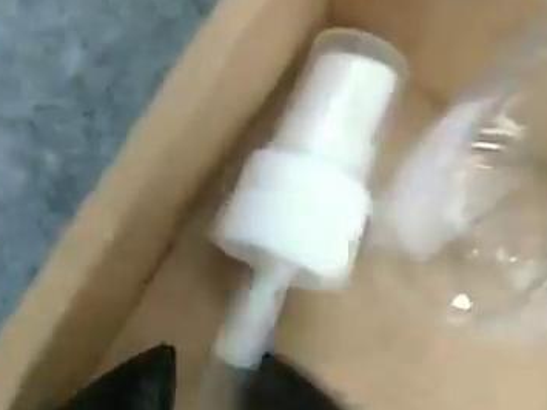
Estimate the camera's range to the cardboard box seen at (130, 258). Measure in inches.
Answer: I'd say 4.0 in.
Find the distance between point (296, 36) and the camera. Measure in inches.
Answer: Maybe 4.6 in.
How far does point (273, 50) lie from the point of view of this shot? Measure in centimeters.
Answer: It's roughly 10.9 cm from the lens.
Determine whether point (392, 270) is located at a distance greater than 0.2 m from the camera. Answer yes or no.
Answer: no
